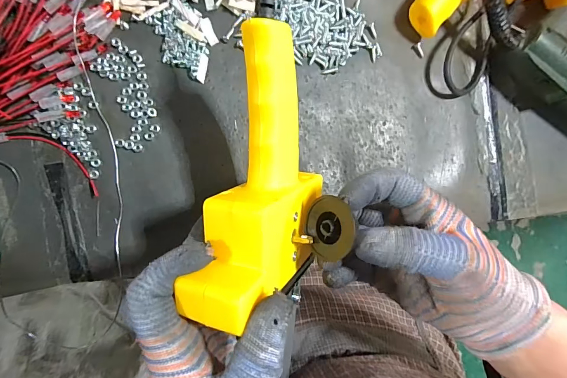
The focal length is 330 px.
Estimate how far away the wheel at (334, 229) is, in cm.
19.7
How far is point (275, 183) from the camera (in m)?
0.166
